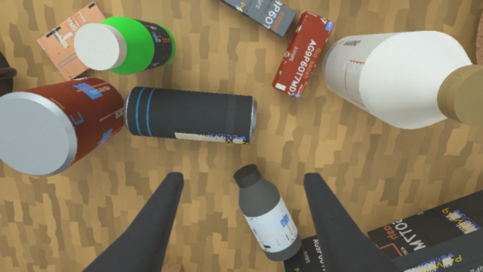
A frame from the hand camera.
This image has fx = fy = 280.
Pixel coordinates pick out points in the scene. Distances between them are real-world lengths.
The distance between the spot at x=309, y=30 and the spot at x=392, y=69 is 12 cm.
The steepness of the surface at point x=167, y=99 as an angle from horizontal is 49°.
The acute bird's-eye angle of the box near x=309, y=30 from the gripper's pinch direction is 69°.
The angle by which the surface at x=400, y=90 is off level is 61°.
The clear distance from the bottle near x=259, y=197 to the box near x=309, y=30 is 9 cm.
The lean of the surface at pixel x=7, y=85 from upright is 0°.
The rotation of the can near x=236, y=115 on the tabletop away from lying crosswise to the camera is 5°.
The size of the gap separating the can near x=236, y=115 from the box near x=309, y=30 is 2 cm.
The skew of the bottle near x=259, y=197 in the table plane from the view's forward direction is 28°.
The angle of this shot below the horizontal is 72°.
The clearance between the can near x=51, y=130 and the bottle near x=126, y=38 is 4 cm.
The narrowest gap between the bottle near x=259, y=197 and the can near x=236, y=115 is 3 cm.
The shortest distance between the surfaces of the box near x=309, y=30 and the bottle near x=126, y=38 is 11 cm.
